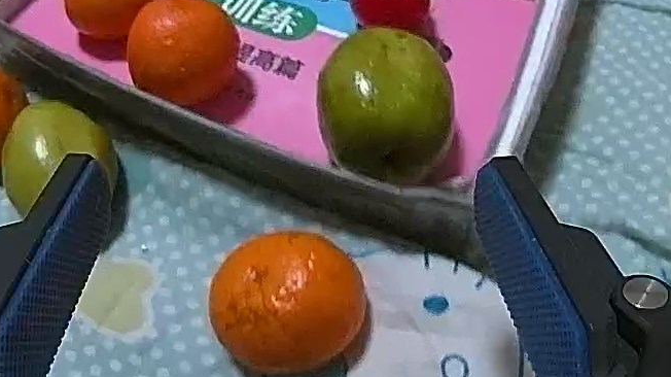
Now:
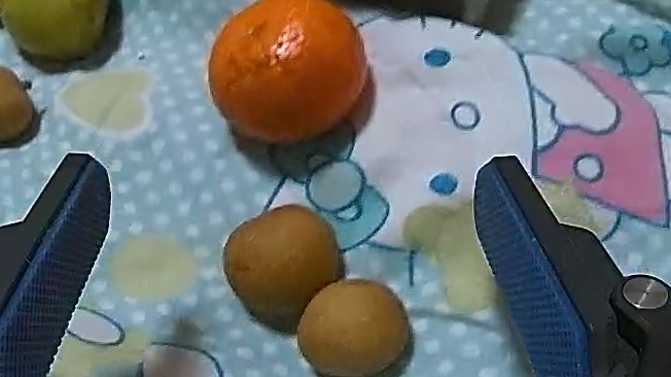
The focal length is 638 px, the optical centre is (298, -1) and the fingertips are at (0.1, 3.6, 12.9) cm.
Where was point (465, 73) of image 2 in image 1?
[460, 325]
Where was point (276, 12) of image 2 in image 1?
[279, 258]
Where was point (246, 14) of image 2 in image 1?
[250, 251]
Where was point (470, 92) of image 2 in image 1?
[463, 345]
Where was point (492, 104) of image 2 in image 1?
[482, 362]
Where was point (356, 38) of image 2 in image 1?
[357, 282]
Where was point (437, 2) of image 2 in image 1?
[443, 240]
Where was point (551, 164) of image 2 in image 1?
out of view
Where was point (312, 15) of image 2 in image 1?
[313, 265]
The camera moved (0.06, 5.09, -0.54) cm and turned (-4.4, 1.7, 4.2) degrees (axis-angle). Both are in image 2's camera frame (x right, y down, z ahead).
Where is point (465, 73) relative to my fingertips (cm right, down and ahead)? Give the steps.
Match in image 1: (460, 325)
Lens distortion: too large to triangulate
Depth ≈ 16.0 cm
Right of the camera = (x - centre x) × depth / focal length = (465 - 298) × 16.0 / 638 = 4.2 cm
Down from the camera = (y - centre y) × depth / focal length = (73 - (-1)) × 16.0 / 638 = 1.9 cm
From the fingertips = (right, down, depth) - fingertips = (4.2, 1.9, 16.0) - (0.1, 3.6, 12.9) = (4.1, -1.7, 3.1) cm
Between the fingers? no
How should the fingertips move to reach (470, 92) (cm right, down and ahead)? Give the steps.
Match in image 1: (463, 345)
Lens distortion: too large to triangulate
Depth ≈ 15.6 cm
Right of the camera ≈ 4.3 cm
Down from the camera ≈ 2.4 cm
From the fingertips = (right, down, depth) - fingertips = (4.3, 2.4, 15.6) - (0.1, 3.6, 12.9) = (4.2, -1.2, 2.7) cm
Between the fingers? no
